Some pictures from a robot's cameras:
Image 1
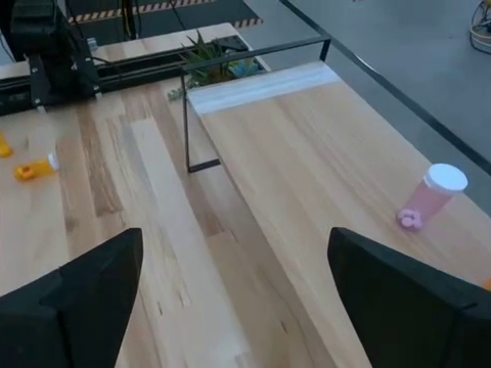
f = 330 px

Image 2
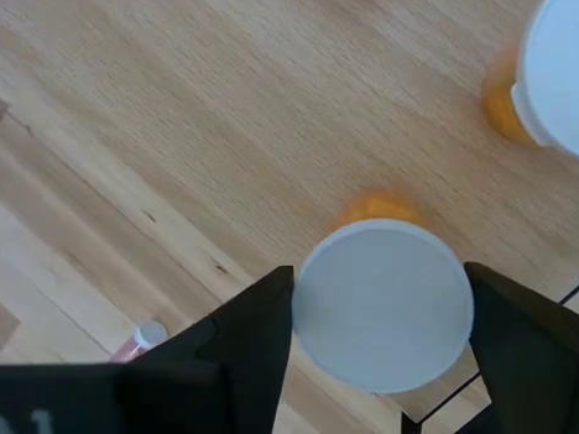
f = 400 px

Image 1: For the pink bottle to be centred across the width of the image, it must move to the left.
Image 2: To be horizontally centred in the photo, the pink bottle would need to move right.
